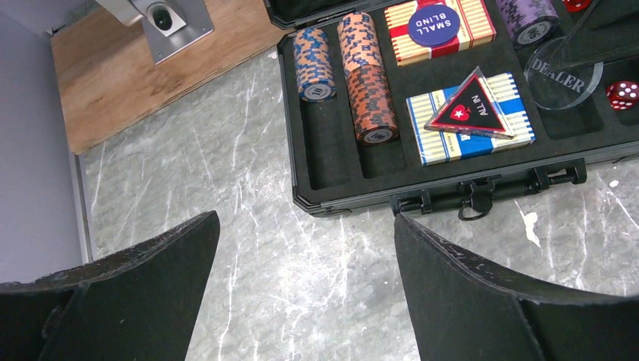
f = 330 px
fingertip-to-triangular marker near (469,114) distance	19.5 centimetres
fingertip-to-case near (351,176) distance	15.9 centimetres
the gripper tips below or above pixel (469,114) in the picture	below
